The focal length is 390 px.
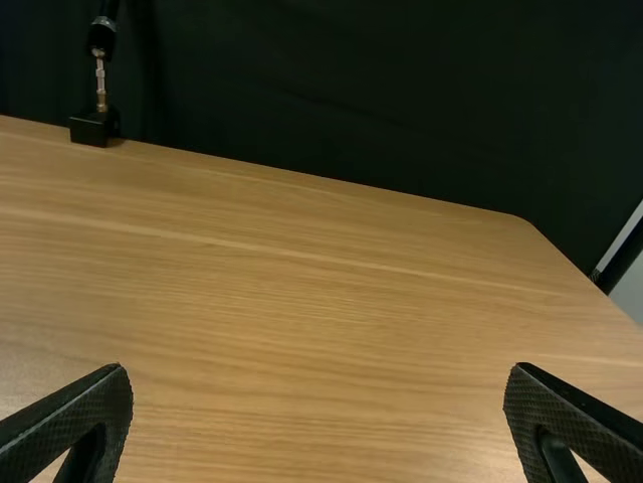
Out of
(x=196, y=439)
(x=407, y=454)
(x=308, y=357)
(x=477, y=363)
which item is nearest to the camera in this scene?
(x=196, y=439)

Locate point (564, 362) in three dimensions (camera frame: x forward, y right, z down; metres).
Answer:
(0.371, 0.239, 0.115)

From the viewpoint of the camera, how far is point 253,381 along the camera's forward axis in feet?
0.899

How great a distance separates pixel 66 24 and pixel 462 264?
0.663m

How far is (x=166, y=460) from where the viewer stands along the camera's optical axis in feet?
0.713

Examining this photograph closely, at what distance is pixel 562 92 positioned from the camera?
63.7 centimetres

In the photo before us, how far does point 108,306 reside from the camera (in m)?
0.302

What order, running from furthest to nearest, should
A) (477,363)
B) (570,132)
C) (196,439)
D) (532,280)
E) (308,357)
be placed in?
(570,132) → (532,280) → (477,363) → (308,357) → (196,439)

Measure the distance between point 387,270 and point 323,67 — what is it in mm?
369

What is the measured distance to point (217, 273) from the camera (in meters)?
0.365

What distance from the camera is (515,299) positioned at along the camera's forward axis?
1.468 feet

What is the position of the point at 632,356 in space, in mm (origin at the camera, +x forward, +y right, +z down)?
(406, 334, 119)

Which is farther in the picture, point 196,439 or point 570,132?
point 570,132

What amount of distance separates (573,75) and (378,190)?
368 millimetres

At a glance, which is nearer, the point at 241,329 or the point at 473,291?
the point at 241,329

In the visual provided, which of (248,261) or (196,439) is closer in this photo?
(196,439)

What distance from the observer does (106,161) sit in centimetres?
50.0

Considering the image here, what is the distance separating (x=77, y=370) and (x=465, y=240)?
18.86 inches

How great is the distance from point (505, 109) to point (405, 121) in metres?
0.169

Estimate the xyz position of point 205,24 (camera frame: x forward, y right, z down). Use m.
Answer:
(0.593, -0.168, -0.336)

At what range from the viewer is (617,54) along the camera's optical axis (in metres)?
0.609

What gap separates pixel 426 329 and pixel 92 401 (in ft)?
1.073

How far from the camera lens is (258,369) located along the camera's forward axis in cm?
28.5
